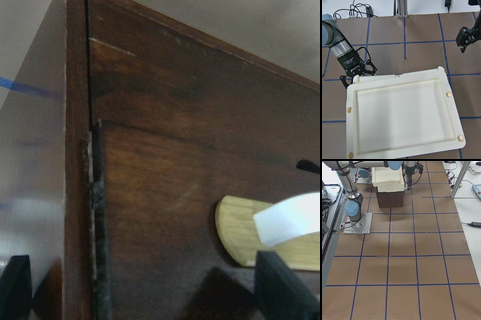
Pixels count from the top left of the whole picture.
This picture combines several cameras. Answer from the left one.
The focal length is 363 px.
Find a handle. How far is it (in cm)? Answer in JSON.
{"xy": [314, 218], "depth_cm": 16.5}
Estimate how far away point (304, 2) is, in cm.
24.7
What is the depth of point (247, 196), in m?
0.18
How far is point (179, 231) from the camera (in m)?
0.15
